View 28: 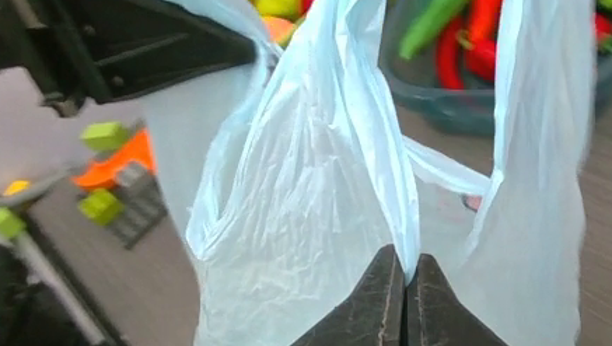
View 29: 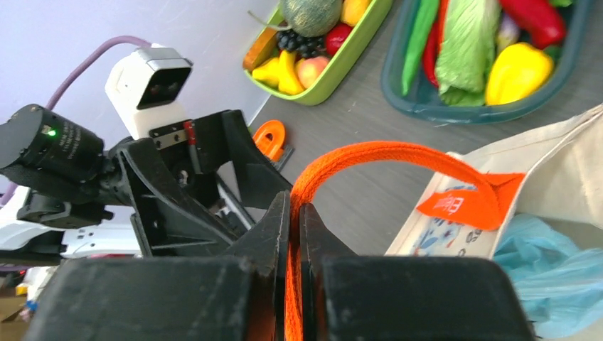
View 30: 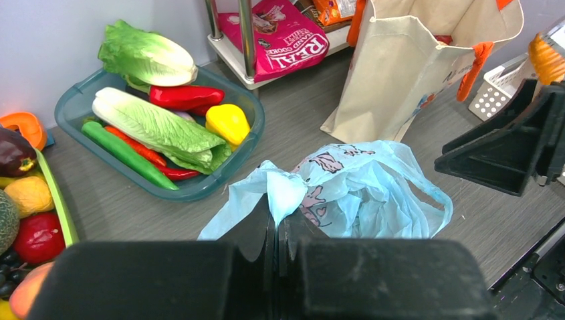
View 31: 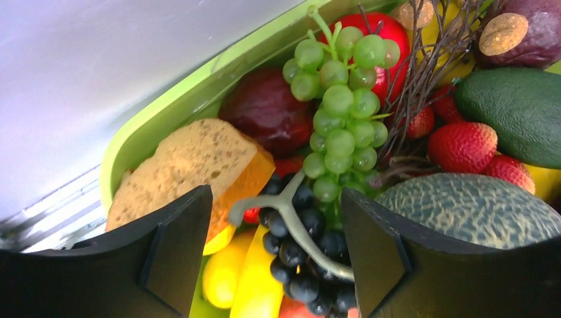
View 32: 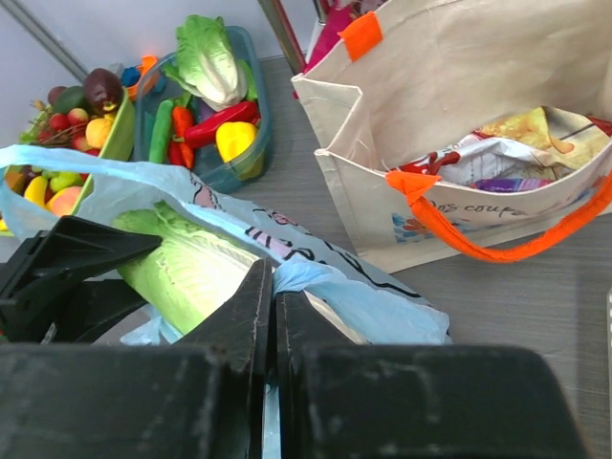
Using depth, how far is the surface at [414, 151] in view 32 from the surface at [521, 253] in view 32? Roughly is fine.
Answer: 20 cm.
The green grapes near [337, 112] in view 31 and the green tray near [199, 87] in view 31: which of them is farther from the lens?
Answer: The green tray.
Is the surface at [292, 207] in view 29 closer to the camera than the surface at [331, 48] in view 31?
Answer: Yes.
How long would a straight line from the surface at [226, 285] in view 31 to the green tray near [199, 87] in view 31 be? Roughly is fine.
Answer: 16 cm.
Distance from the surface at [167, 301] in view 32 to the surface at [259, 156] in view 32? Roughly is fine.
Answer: 40 cm.
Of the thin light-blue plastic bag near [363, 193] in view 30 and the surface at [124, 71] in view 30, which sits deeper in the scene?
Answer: The surface at [124, 71] in view 30.
